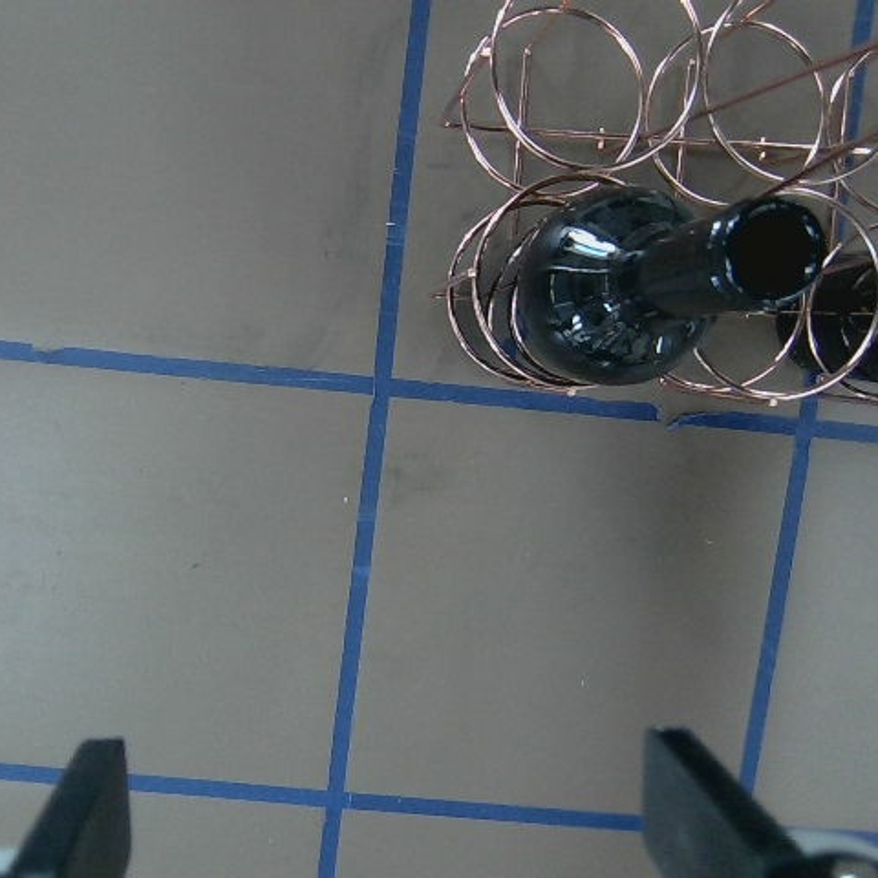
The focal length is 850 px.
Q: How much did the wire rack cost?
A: The photo can't tell us that.
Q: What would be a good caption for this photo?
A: Dark bottles in a wire rack
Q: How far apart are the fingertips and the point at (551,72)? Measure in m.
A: 0.397 metres.
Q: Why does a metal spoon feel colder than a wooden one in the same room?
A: Metal conducts heat away from your hand faster than wood does.
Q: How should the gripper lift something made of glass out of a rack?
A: Grip it gently and lift slowly, straight out.
